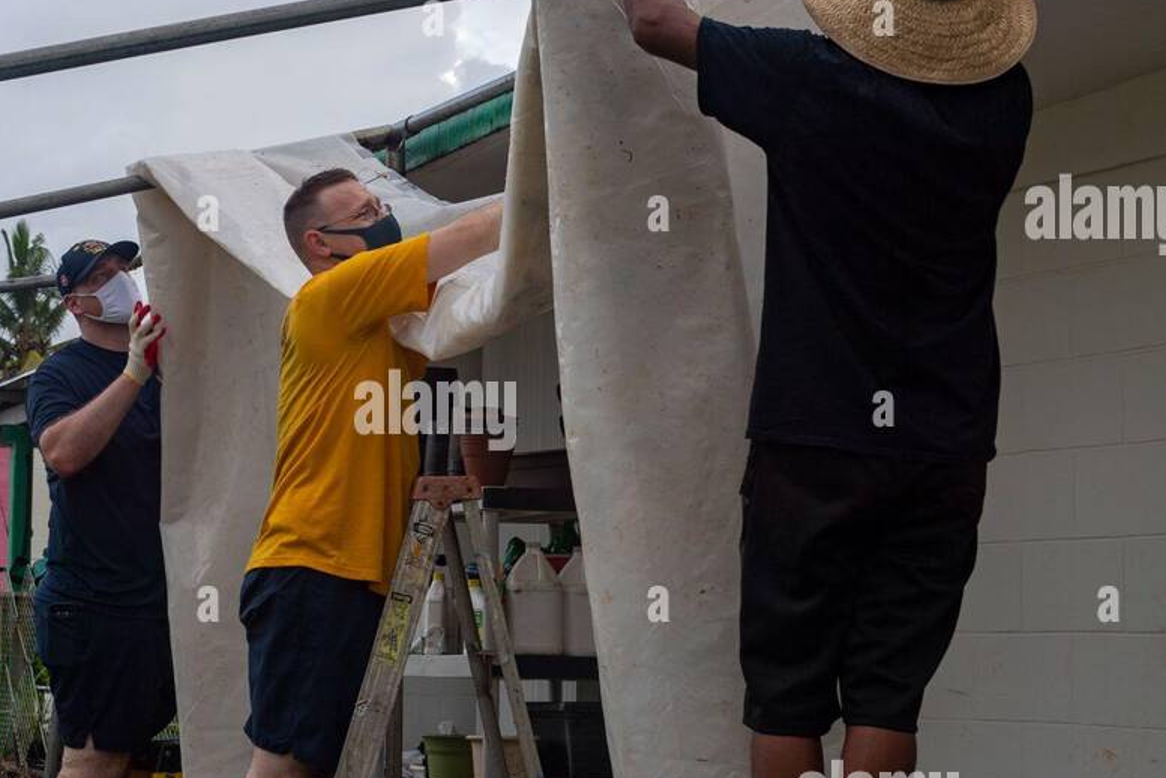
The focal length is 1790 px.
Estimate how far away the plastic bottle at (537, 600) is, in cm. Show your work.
Edge pixels: (532, 546), (537, 654)
Physical size: about 25.9 cm
Size in the image = sqrt((537 - 532)^2 + (654 - 546)^2) = 108 px
Distance from the camera = focal length * physical size / size in the image = 1790 * 25.9 / 108 = 429.3 cm
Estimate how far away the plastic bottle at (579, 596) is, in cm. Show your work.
Edge pixels: (576, 547), (587, 656)
Physical size: about 25.9 cm
Size in the image = sqrt((587 - 576)^2 + (656 - 547)^2) = 110 px
Distance from the camera = focal length * physical size / size in the image = 1790 * 25.9 / 110 = 421.5 cm
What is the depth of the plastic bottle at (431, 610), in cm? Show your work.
Edge pixels: (437, 555), (434, 654)
Physical size: about 32.9 cm
Size in the image = sqrt((437 - 434)^2 + (654 - 555)^2) = 99 px
Distance from the camera = focal length * physical size / size in the image = 1790 * 32.9 / 99 = 594.9 cm
